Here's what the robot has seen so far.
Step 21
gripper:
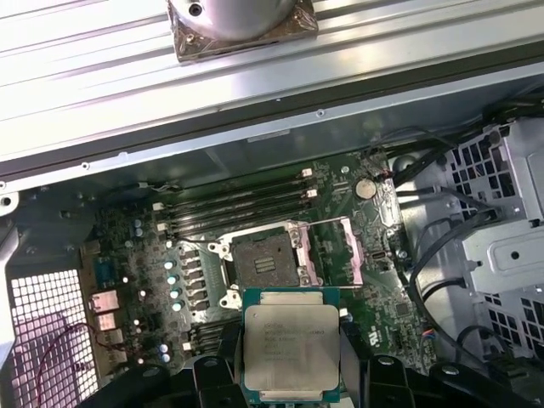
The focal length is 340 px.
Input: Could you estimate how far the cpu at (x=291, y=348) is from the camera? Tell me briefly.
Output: Depth: 15.4 centimetres.
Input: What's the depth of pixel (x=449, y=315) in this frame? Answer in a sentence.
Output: It's roughly 33.8 centimetres from the lens.
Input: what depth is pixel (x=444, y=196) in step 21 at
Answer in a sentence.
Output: Pixel (x=444, y=196) in step 21 sits about 34.6 centimetres away.
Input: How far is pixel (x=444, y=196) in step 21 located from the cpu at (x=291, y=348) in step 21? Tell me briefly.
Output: Straight line: 26.8 centimetres.
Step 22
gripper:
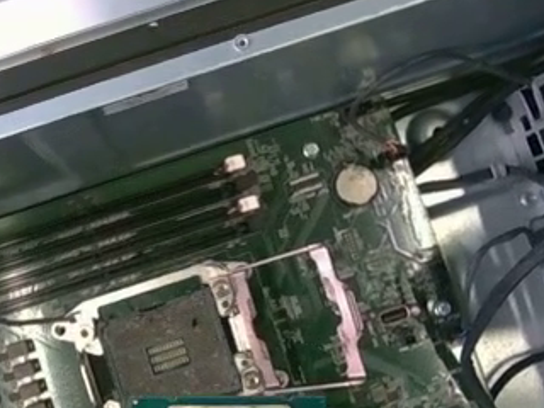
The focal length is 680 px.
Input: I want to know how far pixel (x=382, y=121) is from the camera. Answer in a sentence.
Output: Its depth is about 34.9 centimetres.
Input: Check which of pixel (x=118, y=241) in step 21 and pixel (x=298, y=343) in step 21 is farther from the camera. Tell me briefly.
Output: Probably pixel (x=118, y=241) in step 21.
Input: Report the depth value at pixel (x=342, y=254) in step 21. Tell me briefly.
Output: Roughly 33.2 centimetres.
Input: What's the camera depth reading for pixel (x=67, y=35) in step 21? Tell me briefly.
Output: 37.8 centimetres from the camera.
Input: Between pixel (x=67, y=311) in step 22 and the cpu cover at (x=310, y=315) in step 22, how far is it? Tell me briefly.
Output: approx 11.9 centimetres
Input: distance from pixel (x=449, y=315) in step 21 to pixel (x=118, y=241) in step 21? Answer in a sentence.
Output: It comes to 34.2 centimetres.
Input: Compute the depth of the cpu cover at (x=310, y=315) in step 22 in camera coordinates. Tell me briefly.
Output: Looks like 33.4 centimetres.
